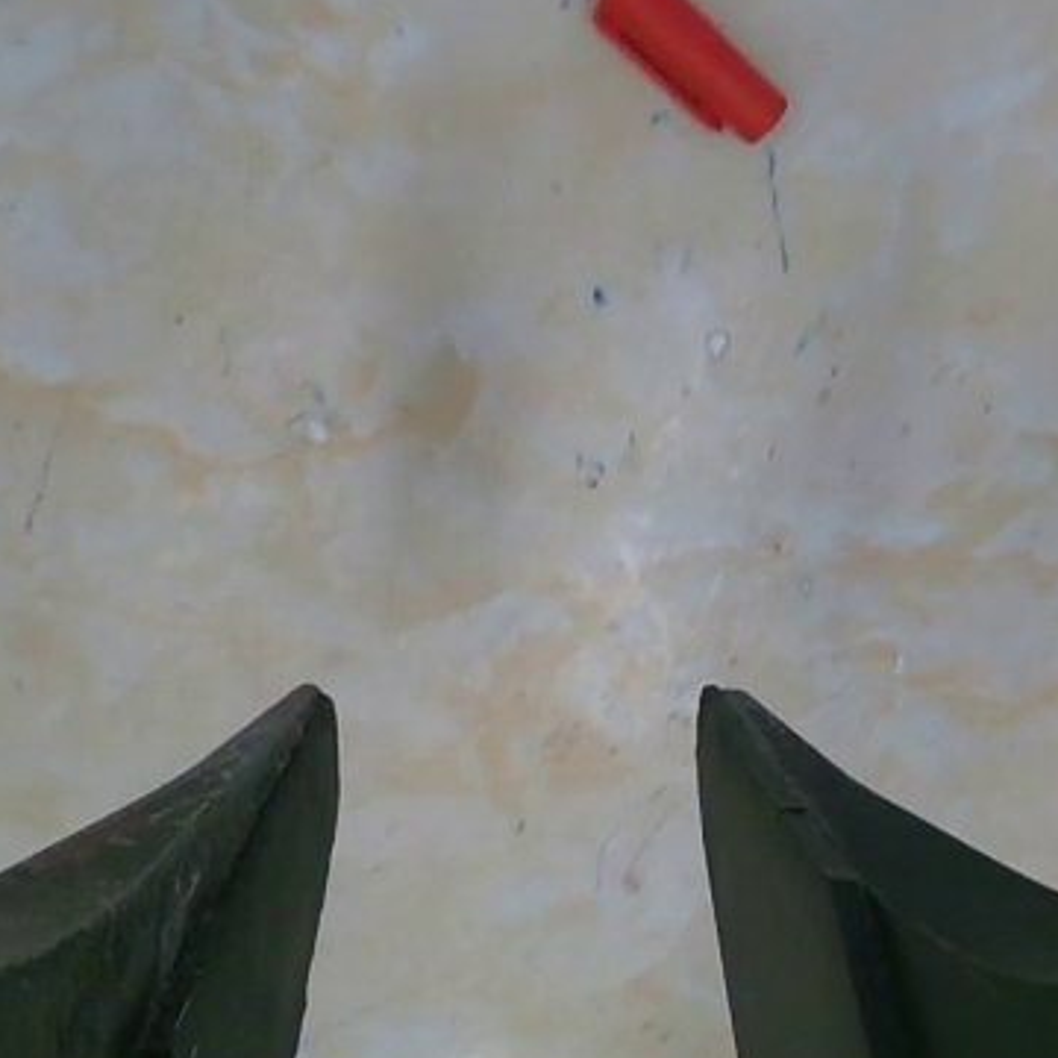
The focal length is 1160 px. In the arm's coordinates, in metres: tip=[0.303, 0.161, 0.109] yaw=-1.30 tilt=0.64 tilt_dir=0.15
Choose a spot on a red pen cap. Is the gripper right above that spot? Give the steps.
Red pen cap: at (650, 19)
Spot straight below the gripper: (486, 532)
Offset right in the picture ≈ 0.029 m
Offset up in the picture ≈ 0.098 m
Picture right, in the arm's axes = (cos(yaw), sin(yaw)) = (cos(-1.30), sin(-1.30)) = (0.267, -0.964)
Picture up, in the arm's axes = (-sin(yaw), cos(yaw)) = (0.964, 0.267)
Move = offset right * picture right + offset up * picture up = 0.029 * (0.267, -0.964) + 0.098 * (0.964, 0.267) = (0.102, -0.002) m
New position = tip + move = (0.303, 0.161) + (0.102, -0.002) = (0.405, 0.159) m
Distance to move = sqrt(0.102^2 + (-0.002)^2) = 0.102 m
Lined up (within 0.02 m)? 0.102 >= 0.02, so no
